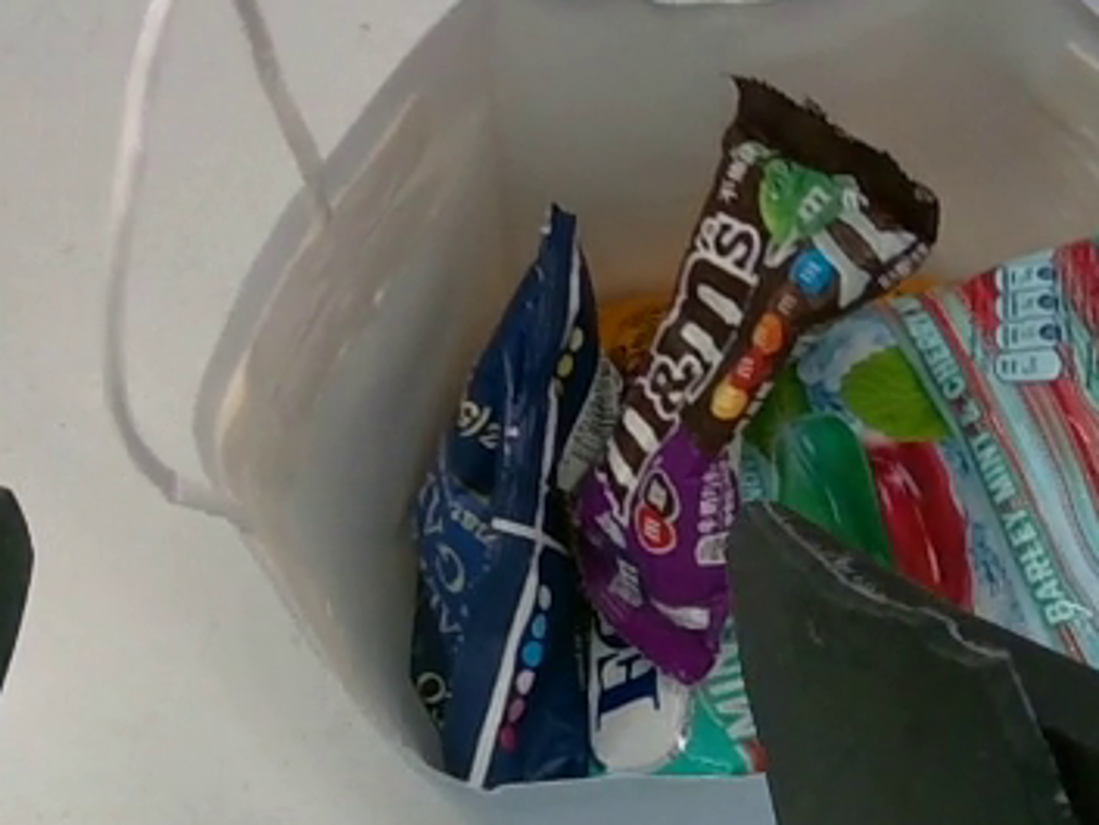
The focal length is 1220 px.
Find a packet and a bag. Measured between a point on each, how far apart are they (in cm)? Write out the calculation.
Packet: pixel (811, 225), depth ≈ 23.2 cm
Bag: pixel (957, 60), depth ≈ 28.0 cm
Difference across the image ≈ 6.7 cm
Depth difference = 28.0 - 23.2 = 4.8 cm
Straight-line distance = sqrt(difference across the image^2 + depth difference^2) = sqrt(6.7^2 + 4.8^2) = 8.2 cm
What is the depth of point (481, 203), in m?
0.316
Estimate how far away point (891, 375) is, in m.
0.260
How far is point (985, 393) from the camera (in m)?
0.244
